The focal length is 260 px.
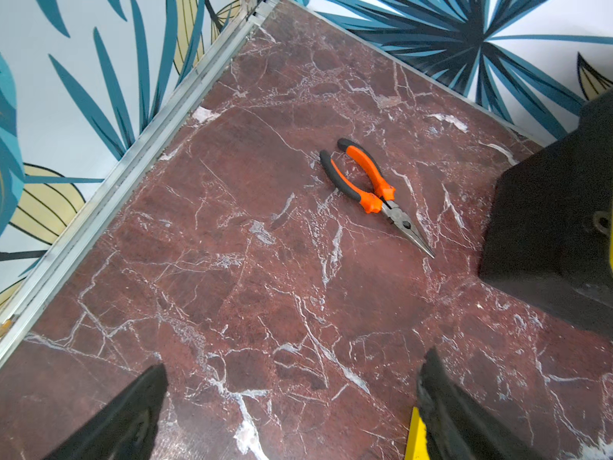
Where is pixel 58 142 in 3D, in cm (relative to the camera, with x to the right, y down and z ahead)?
(-24.7, -8.1, 24.0)

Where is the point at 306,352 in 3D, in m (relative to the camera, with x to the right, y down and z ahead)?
(-0.001, 0.116, 0.262)

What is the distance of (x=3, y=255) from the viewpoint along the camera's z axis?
0.241m

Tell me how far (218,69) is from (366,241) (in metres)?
0.281

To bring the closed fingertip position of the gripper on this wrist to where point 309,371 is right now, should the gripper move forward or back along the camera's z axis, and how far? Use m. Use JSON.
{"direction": "forward", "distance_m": 0.163}

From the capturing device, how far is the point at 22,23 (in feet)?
0.574

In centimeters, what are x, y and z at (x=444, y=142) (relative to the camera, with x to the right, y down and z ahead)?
(17.9, -10.8, 34.9)

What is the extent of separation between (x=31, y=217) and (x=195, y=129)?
0.189 meters

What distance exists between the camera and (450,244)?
1.034 ft

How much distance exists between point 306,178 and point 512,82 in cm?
30.3

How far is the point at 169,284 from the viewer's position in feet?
0.836

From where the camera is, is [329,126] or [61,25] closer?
[61,25]

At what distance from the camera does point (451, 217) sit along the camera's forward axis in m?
0.324

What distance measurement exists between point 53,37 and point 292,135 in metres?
0.227

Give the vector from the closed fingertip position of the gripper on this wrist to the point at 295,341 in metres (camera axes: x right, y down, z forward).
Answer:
(-0.006, 0.056, 0.167)

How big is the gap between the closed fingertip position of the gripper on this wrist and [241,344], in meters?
0.178

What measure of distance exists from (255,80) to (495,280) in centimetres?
35.5

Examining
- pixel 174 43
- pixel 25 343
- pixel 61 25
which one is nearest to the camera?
pixel 61 25

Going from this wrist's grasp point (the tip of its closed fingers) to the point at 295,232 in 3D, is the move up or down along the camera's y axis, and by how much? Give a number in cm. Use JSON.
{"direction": "up", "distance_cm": 4.7}

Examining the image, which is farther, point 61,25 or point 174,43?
point 174,43

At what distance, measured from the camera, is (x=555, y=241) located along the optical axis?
9.10 inches

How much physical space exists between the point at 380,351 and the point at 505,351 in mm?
142

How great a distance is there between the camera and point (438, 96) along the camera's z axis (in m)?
0.365

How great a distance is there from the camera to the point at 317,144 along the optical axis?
1.047ft

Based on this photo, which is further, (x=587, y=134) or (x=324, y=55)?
(x=324, y=55)

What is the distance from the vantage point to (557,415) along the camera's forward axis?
289mm

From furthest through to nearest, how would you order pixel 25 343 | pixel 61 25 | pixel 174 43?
pixel 174 43 > pixel 25 343 > pixel 61 25
